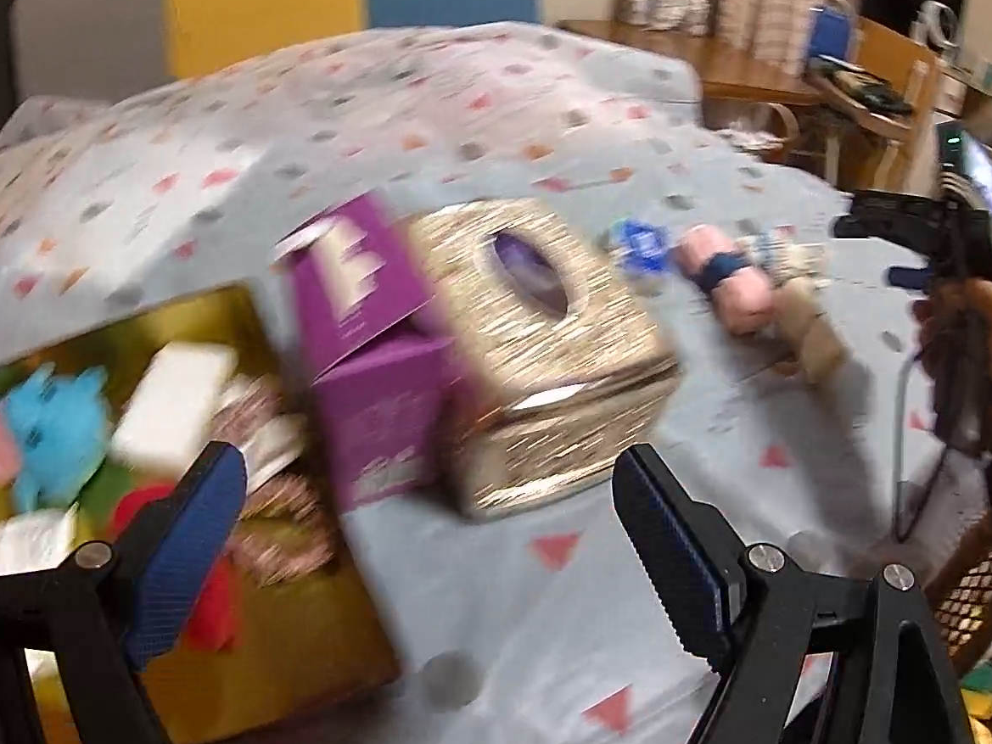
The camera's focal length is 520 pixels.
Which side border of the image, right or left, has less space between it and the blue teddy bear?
left
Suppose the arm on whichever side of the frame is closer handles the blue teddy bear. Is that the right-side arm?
no
